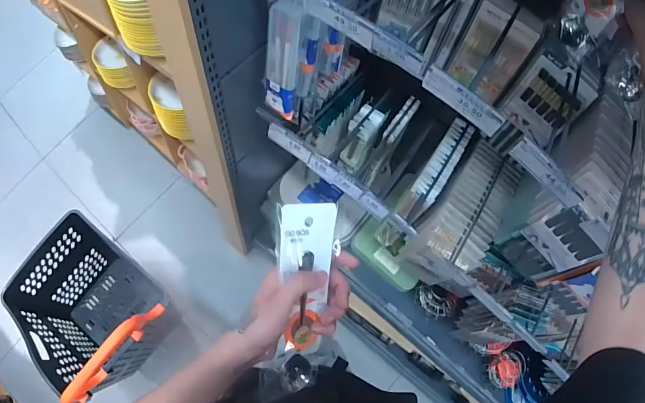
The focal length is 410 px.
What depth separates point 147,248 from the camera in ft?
4.967

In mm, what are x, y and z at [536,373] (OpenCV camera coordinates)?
(705, 519, 1079)

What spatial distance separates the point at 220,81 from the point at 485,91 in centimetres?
49.3

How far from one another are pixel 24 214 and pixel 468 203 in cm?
182.5

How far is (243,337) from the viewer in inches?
14.38

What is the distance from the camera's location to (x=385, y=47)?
44.3 cm

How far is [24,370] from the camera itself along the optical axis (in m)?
1.297

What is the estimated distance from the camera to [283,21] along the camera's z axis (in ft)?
1.842

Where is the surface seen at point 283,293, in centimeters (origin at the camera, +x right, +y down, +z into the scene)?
(-3.4, 8.3, 36.0)

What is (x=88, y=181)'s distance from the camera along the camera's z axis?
1615mm

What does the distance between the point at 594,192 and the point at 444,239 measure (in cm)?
38.9

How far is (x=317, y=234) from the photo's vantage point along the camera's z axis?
395 mm

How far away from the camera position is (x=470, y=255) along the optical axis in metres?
0.796

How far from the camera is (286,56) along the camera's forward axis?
61.2cm

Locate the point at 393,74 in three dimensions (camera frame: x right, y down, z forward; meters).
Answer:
(0.167, -0.282, 0.876)
